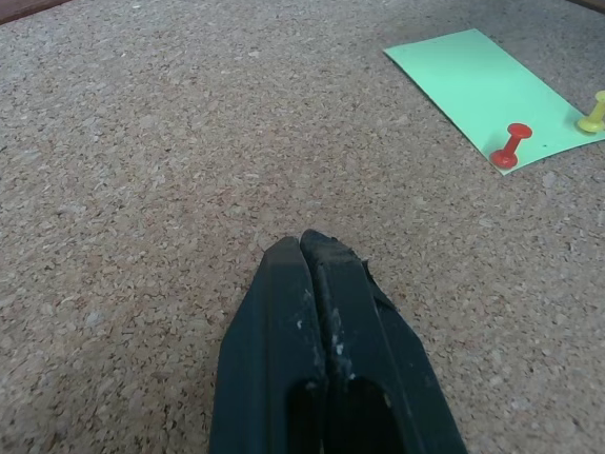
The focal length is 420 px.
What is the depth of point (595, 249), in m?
0.12
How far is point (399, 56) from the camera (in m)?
0.17
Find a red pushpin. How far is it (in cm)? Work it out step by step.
Location: (509, 145)
Edge pixels: (498, 167), (525, 124)
Apparent size = sqrt((525 - 498)^2 + (167 - 124)^2) = 51 px
Physical size ≈ 1.5 cm
Distance = focal length * physical size / apparent size = 420 * 1.5 / 51 = 12.4 cm
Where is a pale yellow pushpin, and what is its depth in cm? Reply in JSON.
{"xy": [595, 114], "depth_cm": 14.1}
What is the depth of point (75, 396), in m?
0.08
